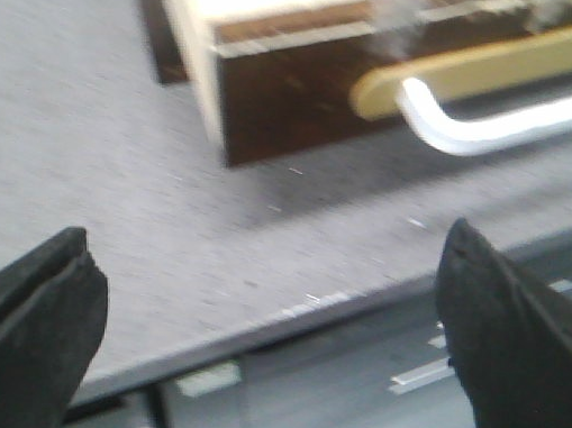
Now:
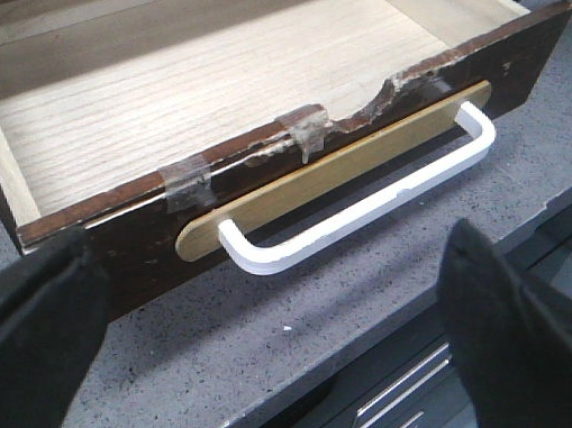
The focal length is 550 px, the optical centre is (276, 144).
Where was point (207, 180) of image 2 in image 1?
[423, 25]
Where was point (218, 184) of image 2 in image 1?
[430, 34]
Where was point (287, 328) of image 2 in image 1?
[415, 223]
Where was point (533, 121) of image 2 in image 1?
out of view
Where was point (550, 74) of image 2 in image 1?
out of view
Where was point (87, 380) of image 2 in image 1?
[210, 217]
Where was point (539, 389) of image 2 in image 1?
on the gripper
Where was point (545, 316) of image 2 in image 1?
on the gripper
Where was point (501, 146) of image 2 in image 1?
out of view
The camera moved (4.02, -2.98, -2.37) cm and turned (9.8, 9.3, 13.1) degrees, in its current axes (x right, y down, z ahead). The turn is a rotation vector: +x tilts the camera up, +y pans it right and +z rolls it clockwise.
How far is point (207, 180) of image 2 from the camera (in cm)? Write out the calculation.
Same point in image 1: (423, 25)
Lens distortion: small
With the camera's turn undone = (423, 25) rotated by (-9.8, -9.3, -13.1) degrees = (310, 103)
Parallax in x = 310 − 207 = 103 px
Pixels from centre = 310 − 276 = 34 px
Depth = (focal length × move right − pixels from centre × move ahead) ÷ parallax = (550 × 4.02 − 34 × (-2.37)) ÷ 103 = (2211 − (-80.58)) ÷ 103 = 2291.58 ÷ 103 = 22.2 cm
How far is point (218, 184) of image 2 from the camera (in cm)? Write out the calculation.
Same point in image 1: (430, 34)
Lens distortion: small
With the camera's turn undone = (430, 34) rotated by (-9.8, -9.3, -13.1) degrees = (319, 110)
Parallax in x = 319 − 218 = 101 px
Pixels from centre = 319 − 276 = 43 px
Depth = (focal length × move right − pixels from centre × move ahead) ÷ parallax = (550 × 4.02 − 43 × (-2.37)) ÷ 101 = (2211 − (-101.91)) ÷ 101 = 2312.91 ÷ 101 = 22.9 cm
